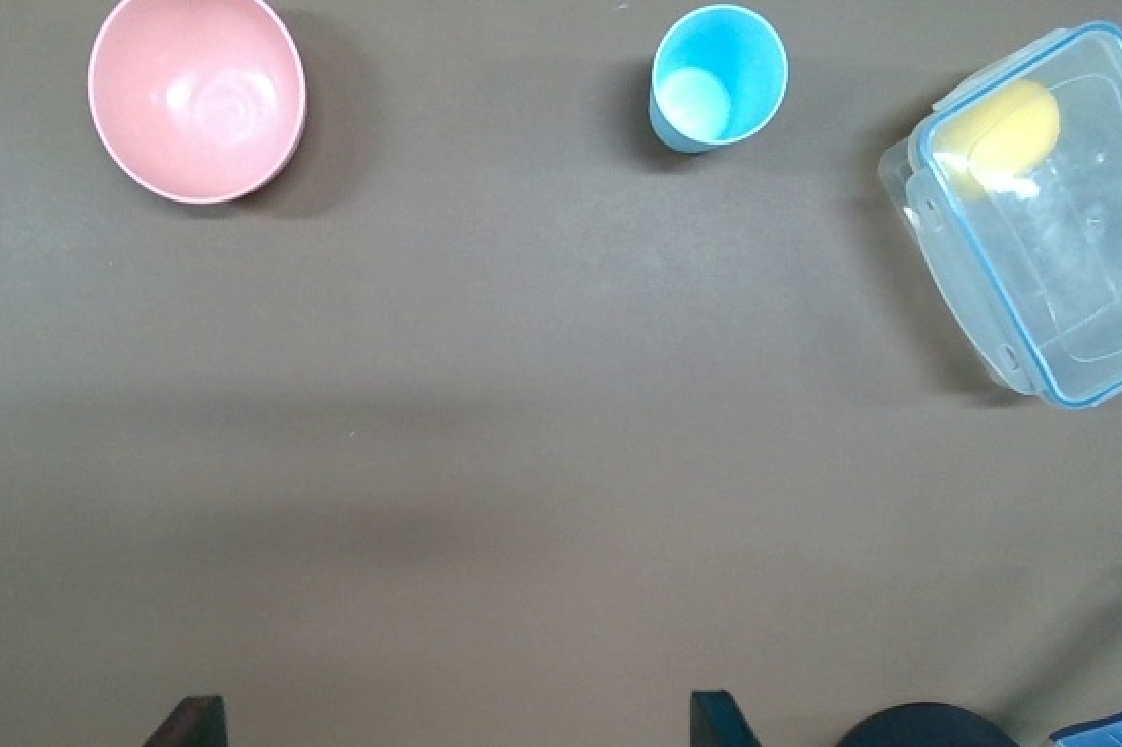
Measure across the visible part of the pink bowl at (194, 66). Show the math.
Actual size ~ 13.1 cm
Opposite edges: (88, 88), (304, 88)
Size in pixels = 304 - 88 = 216 px
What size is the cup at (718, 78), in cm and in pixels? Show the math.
Actual size ~ 8.8 cm
Opposite edges: (718, 5), (718, 147)
Size in pixels = 147 - 5 = 142 px
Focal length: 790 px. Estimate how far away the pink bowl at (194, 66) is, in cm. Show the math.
Depth = focal length * actual size / size in pixels = 790 * 13.1 / 216 = 47.9 cm
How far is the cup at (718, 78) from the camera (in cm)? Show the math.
Depth = focal length * actual size / size in pixels = 790 * 8.8 / 142 = 49.0 cm
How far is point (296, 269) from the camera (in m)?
0.539
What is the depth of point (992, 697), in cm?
57.3
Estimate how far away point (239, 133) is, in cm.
51.9
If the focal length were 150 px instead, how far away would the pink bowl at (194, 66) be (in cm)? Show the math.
Depth = focal length * actual size / size in pixels = 150 * 13.1 / 216 = 9.1 cm
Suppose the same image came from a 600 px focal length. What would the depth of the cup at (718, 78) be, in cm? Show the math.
Depth = focal length * actual size / size in pixels = 600 * 8.8 / 142 = 37.2 cm
